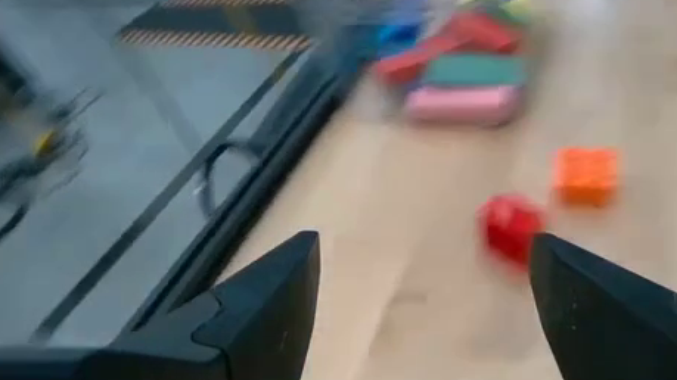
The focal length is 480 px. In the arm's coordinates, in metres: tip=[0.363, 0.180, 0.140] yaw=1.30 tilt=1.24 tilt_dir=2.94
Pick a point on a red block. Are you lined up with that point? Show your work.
Red block: at (509, 215)
Going straight down, the gripper lands: below the image
Offset right in the image ≈ 0.037 m
Offset up in the image ≈ 0.114 m
Image right, in the arm's axes = (cos(yaw), sin(yaw)) = (cos(1.30), sin(1.30)) = (0.267, 0.964)
Image up, in the arm's axes = (-sin(yaw), cos(yaw)) = (-0.964, 0.267)
Move = offset right · image right + offset up · image up = 0.037 · (0.267, 0.964) + 0.114 · (-0.964, 0.267) = (-0.100, 0.066) m
New position = tip + move = (0.363, 0.180) + (-0.100, 0.066) = (0.263, 0.246) m
Distance to move = √((-0.100)² + 0.066²) = 0.120 m
Lined up (within 0.02 m)? 0.120 ≥ 0.02, so no
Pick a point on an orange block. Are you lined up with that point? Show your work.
Orange block: at (584, 165)
Going straight down, the gripper lands: below the image
Offset right in the image ≈ 0.090 m
Offset up in the image ≈ 0.156 m
Image right, in the arm's axes = (cos(yaw), sin(yaw)) = (cos(1.30), sin(1.30)) = (0.267, 0.964)
Image up, in the arm's axes = (-sin(yaw), cos(yaw)) = (-0.964, 0.267)
Move = offset right · image right + offset up · image up = 0.090 · (0.267, 0.964) + 0.156 · (-0.964, 0.267) = (-0.126, 0.128) m
New position = tip + move = (0.363, 0.180) + (-0.126, 0.128) = (0.237, 0.308) m
Distance to move = √((-0.126)² + 0.128²) = 0.180 m
Lined up (within 0.02 m)? 0.180 ≥ 0.02, so no
